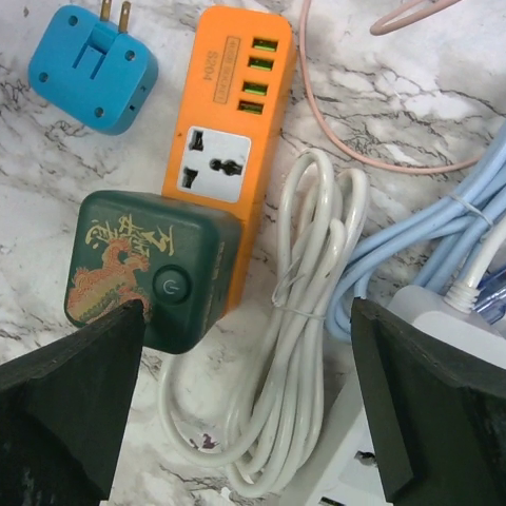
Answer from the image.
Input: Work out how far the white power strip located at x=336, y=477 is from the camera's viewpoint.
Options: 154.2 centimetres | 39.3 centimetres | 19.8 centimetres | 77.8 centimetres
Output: 19.8 centimetres
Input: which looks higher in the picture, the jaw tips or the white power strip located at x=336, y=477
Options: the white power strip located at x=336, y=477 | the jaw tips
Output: the jaw tips
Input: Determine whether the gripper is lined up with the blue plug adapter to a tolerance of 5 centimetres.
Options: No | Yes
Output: No
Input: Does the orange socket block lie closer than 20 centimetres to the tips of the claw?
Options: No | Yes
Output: Yes
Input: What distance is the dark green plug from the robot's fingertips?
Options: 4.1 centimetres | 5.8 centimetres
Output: 4.1 centimetres
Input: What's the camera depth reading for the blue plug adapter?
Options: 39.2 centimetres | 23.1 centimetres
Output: 23.1 centimetres
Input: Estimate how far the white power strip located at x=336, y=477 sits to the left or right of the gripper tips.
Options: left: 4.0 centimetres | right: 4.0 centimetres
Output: right: 4.0 centimetres
